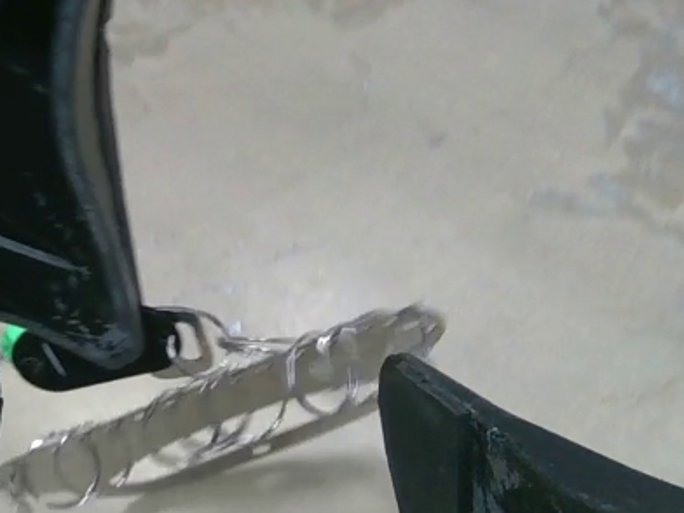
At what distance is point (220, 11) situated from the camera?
0.46 meters

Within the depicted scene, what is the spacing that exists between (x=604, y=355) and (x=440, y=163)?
0.12 m

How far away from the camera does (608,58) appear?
0.41 m

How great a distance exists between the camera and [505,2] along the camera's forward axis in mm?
439

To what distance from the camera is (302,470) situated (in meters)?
0.28

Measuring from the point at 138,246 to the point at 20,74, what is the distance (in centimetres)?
23.2

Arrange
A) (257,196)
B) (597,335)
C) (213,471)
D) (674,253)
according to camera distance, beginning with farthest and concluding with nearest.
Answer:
(257,196) → (674,253) → (597,335) → (213,471)

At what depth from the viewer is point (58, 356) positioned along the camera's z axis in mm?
189

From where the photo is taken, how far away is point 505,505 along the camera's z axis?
0.10m

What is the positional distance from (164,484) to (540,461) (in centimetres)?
21.5

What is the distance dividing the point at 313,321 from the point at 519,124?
144 mm

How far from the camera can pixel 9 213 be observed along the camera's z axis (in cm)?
15.0

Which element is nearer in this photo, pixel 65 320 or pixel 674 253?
pixel 65 320

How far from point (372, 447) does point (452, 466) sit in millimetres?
180

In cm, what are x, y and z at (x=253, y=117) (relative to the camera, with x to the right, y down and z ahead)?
(-4.7, -7.2, 39.7)

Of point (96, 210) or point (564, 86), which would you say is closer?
point (96, 210)

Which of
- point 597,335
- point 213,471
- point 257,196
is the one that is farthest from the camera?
point 257,196

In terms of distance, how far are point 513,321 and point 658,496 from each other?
23.3 centimetres

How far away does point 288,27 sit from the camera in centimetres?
44.0

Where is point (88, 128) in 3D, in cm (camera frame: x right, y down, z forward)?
(-4.8, -2.5, 14.0)

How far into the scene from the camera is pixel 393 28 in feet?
1.42

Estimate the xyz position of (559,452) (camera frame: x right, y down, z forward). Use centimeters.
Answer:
(2.7, 2.5, 10.1)

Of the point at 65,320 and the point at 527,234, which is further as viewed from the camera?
the point at 527,234
